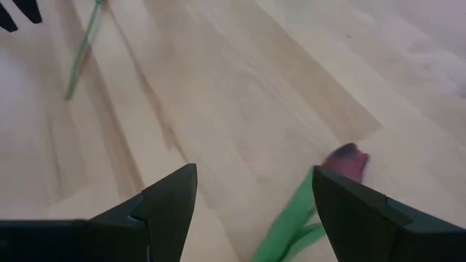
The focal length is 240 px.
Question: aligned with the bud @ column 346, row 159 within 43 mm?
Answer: no

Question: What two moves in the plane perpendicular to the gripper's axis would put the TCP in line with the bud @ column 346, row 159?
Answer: 8.1 cm right / 3.3 cm down

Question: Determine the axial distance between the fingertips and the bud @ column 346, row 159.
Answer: 7.6 cm

